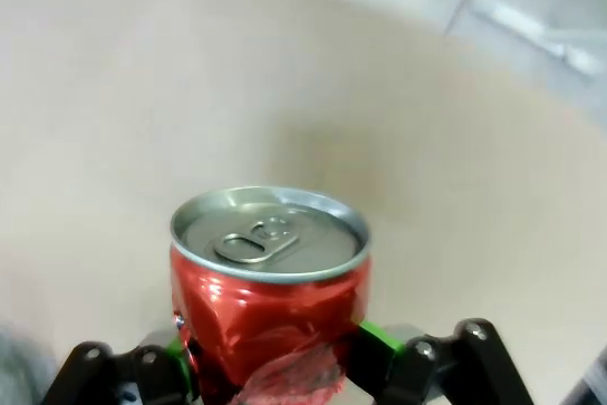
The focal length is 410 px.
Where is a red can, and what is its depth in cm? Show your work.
Position in the image: (272, 260)
Edges: (173, 289), (367, 281)
Size in the image = √((367 - 173)² + (289 - 281)²) = 194 px
Actual size ≈ 5.7 cm
Depth = focal length · actual size / size in the image = 410 · 5.7 / 194 = 12.0 cm
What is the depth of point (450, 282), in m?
0.234
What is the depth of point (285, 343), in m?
0.107
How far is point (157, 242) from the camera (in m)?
0.236
